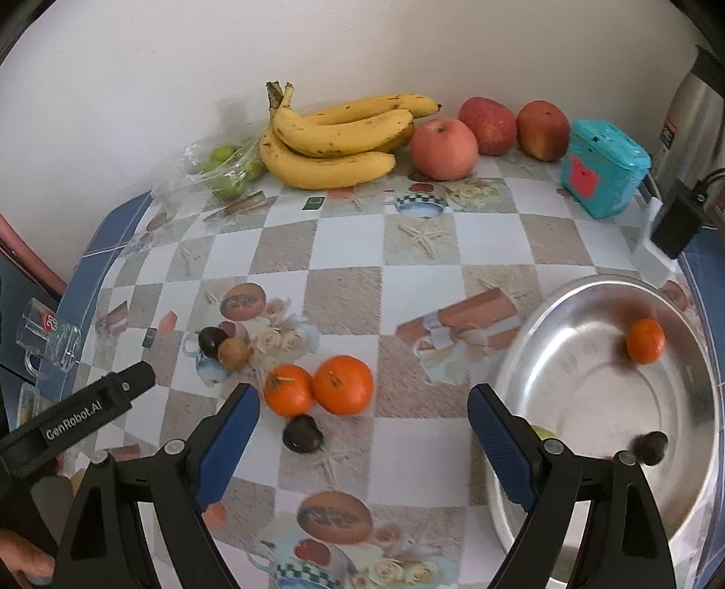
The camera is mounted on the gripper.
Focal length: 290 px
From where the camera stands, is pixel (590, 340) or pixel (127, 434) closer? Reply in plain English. Pixel (590, 340), by the look of it.
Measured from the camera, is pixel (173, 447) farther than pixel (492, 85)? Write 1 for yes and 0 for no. 0
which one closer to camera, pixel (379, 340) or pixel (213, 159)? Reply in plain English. Pixel (379, 340).
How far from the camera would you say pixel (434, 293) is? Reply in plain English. That's 224 mm.
